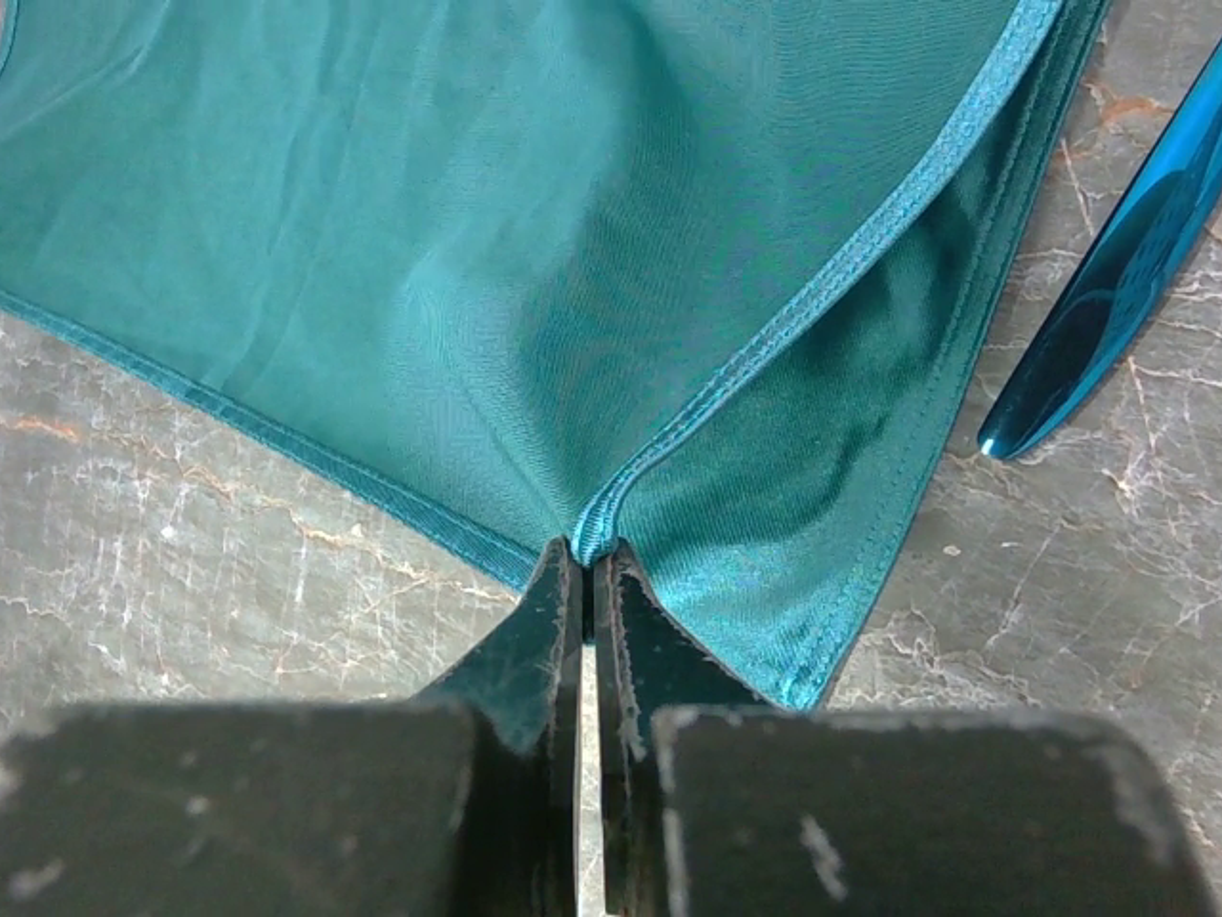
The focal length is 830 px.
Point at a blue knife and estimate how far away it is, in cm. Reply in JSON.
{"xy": [1142, 230], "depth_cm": 17.7}
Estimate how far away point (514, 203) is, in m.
0.25
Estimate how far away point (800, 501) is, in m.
0.20
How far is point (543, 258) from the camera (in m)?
0.24
